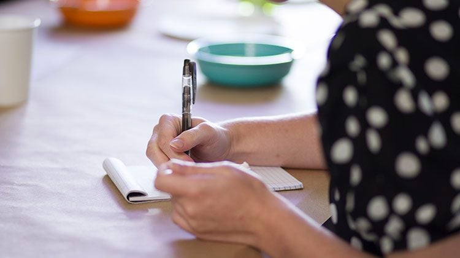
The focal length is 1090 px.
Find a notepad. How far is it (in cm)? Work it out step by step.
Position in the image: (146, 176)
Edges: (111, 180), (301, 182)
Size in pixels = sqrt((301 - 111)**2 + (182 - 180)**2) = 190 px
Actual size ~ 16.8 cm
Depth = focal length * actual size / size in pixels = 1090 * 16.8 / 190 = 96.4 cm
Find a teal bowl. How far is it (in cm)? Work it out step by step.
Position in the image: (245, 59)
Edges: (188, 52), (299, 57)
Size in pixels = sqrt((299 - 188)**2 + (57 - 52)**2) = 111 px
Actual size ~ 13.0 cm
Depth = focal length * actual size / size in pixels = 1090 * 13.0 / 111 = 127.7 cm
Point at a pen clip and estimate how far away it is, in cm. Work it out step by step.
Position in the image: (193, 80)
Edges: (192, 61), (194, 104)
Size in pixels = sqrt((194 - 192)**2 + (104 - 61)**2) = 43 px
Actual size ~ 3.8 cm
Depth = focal length * actual size / size in pixels = 1090 * 3.8 / 43 = 96.3 cm
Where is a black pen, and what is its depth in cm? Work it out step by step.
Position in the image: (188, 93)
Edges: (186, 152), (189, 60)
Size in pixels = sqrt((189 - 186)**2 + (152 - 60)**2) = 92 px
Actual size ~ 8.2 cm
Depth = focal length * actual size / size in pixels = 1090 * 8.2 / 92 = 97.2 cm
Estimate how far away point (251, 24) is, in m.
1.58
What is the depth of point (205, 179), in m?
0.83
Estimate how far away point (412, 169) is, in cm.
77.2
